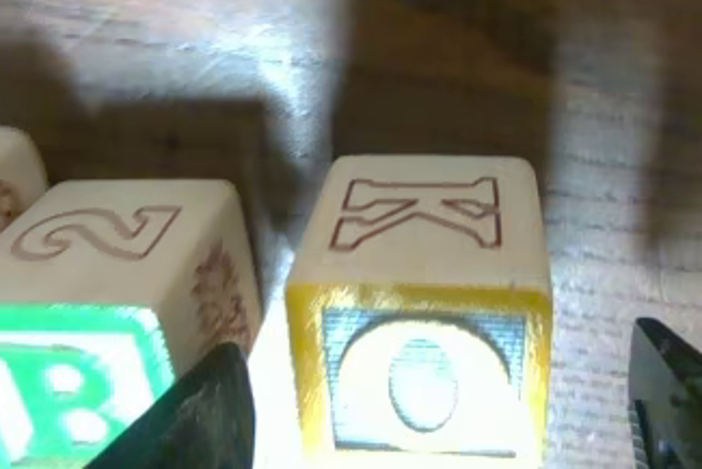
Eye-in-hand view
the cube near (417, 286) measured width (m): 0.029
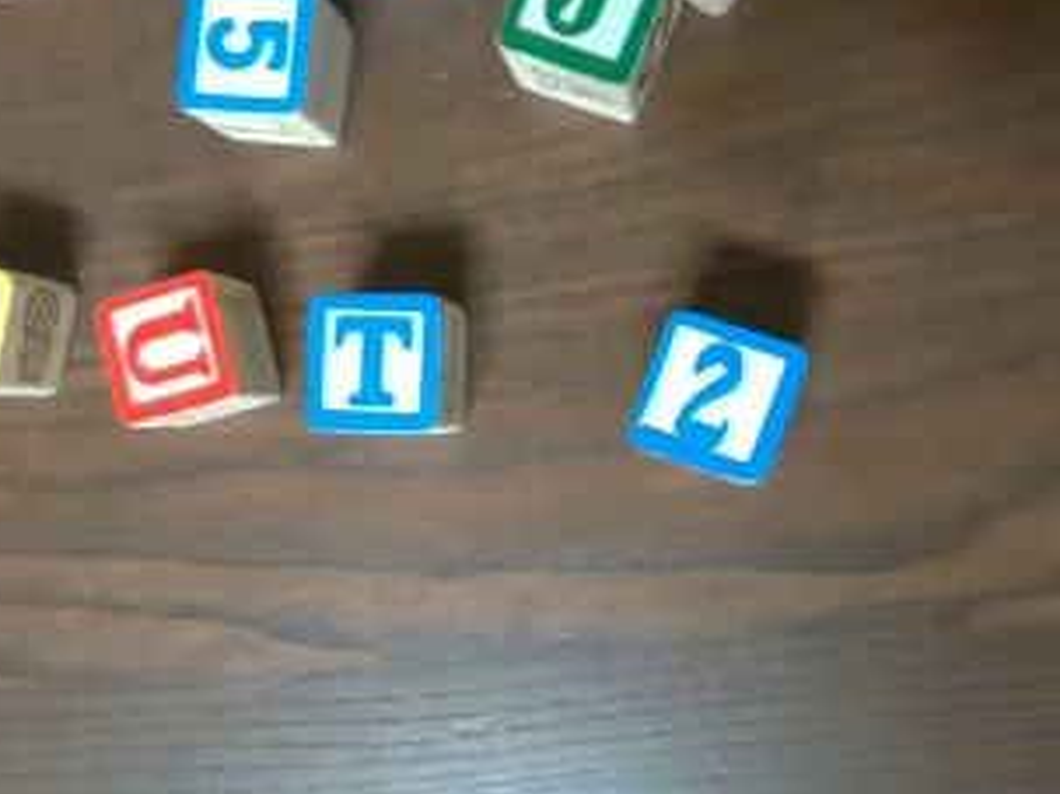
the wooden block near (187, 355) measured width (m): 0.039
